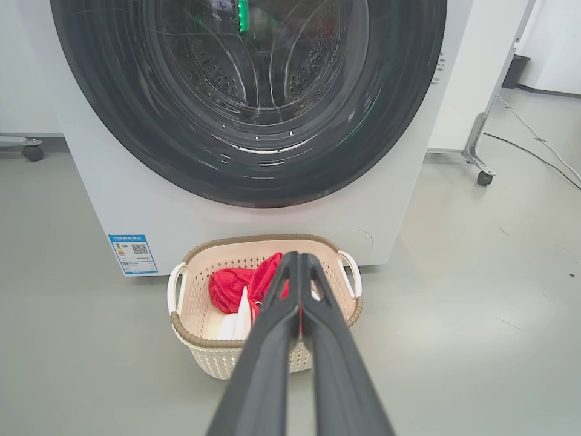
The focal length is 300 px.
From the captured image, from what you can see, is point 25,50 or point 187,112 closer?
point 187,112

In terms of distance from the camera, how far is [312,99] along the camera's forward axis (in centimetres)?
47.0

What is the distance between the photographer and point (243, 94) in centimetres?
46.2

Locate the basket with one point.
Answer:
(190, 330)

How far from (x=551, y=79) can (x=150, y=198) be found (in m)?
3.61

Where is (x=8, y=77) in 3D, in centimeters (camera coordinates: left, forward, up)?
(86.0, 91.5, 43.2)

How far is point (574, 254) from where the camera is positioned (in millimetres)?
794

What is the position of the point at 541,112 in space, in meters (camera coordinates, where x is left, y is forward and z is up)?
(-1.894, 2.108, 0.798)

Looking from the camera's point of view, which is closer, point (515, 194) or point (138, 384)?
point (138, 384)

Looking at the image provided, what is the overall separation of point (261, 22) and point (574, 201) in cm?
131.6

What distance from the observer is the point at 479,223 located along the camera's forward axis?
89.6 centimetres

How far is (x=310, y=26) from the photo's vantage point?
41.7 cm

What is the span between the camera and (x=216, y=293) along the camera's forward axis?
555 millimetres

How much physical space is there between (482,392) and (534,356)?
163 millimetres

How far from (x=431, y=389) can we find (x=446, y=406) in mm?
32

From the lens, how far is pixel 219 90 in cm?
45.5

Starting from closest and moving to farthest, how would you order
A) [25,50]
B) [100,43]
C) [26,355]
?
[100,43] < [26,355] < [25,50]

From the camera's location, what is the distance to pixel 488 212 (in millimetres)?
953
